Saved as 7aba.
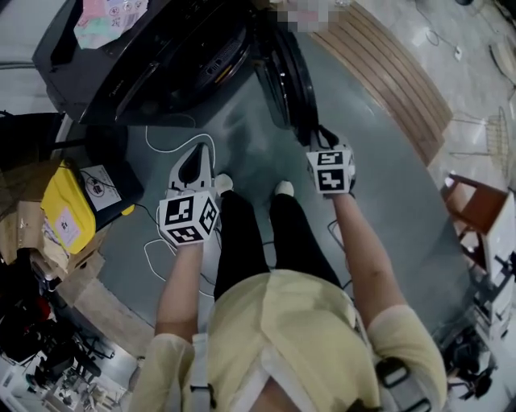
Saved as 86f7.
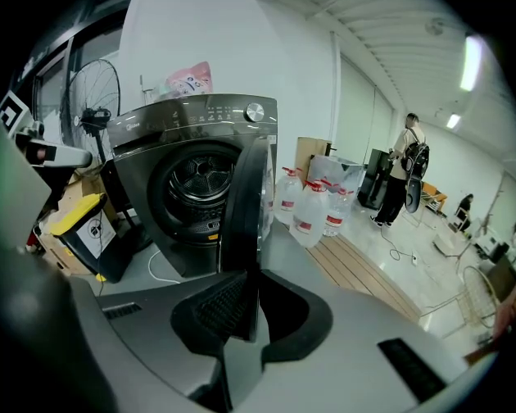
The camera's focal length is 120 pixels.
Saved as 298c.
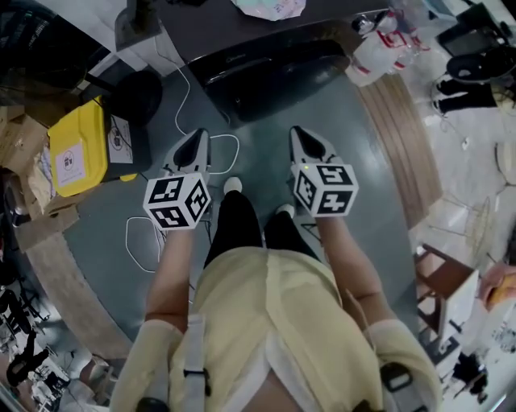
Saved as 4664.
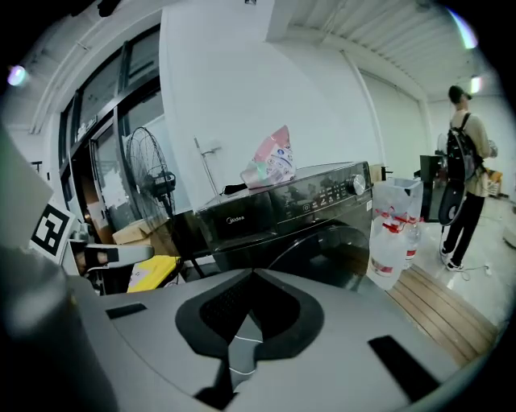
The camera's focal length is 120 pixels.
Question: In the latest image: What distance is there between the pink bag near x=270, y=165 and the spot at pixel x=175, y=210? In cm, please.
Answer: 145.0 centimetres.

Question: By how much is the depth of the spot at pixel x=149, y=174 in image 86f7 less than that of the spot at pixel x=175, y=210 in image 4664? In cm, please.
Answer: 102.1 centimetres.

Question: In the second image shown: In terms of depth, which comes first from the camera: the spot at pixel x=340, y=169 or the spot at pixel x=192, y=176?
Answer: The spot at pixel x=192, y=176.

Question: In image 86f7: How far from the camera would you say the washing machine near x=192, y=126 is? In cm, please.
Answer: 30.4 centimetres.

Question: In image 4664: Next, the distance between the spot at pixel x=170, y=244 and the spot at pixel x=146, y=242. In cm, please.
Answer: 34.1 centimetres.

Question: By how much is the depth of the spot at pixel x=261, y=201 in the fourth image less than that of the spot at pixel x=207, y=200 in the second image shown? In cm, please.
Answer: 56.9 centimetres.

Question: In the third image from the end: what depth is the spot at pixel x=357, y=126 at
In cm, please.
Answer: 179.2 centimetres.

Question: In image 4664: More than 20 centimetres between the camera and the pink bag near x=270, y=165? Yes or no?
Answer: Yes.

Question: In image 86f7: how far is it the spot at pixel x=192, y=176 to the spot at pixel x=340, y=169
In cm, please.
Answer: 134.7 centimetres.

